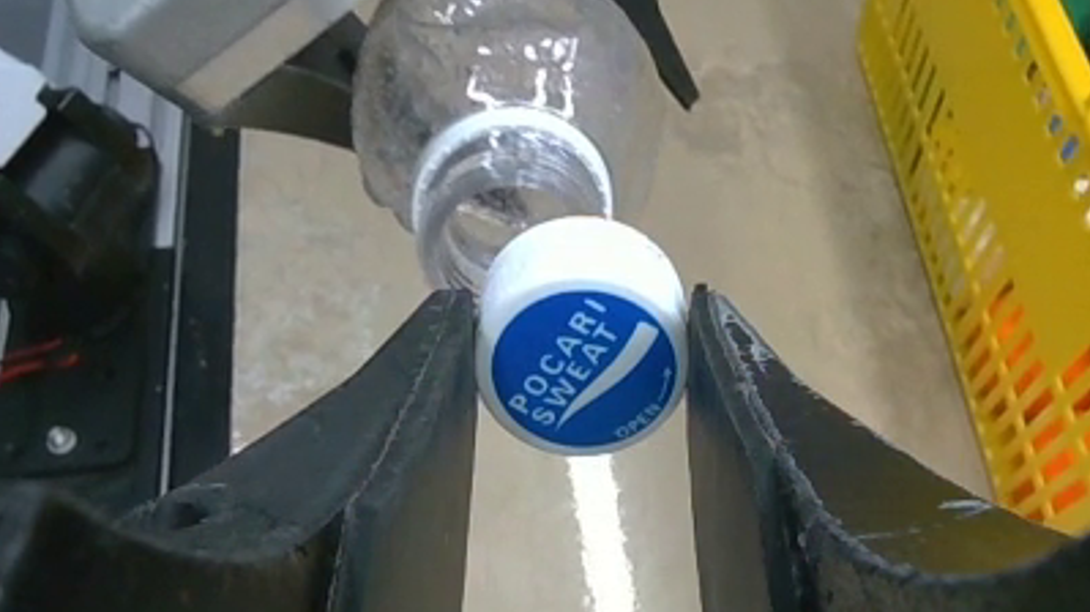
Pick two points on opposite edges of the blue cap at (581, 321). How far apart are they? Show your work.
Actual size ≈ 3.1 cm
Endpoints: (581, 217), (581, 454)
Size in the image = 454 − 217 = 237 px
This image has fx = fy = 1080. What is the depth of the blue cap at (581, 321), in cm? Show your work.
Distance from the camera = focal length × actual size ÷ size in the image = 1080 × 3.1 ÷ 237 = 14.1 cm
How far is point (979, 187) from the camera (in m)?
0.561
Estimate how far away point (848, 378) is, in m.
0.612
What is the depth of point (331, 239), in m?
0.632
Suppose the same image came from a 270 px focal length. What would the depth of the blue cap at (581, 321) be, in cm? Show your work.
Distance from the camera = focal length × actual size ÷ size in the image = 270 × 3.1 ÷ 237 = 3.5 cm
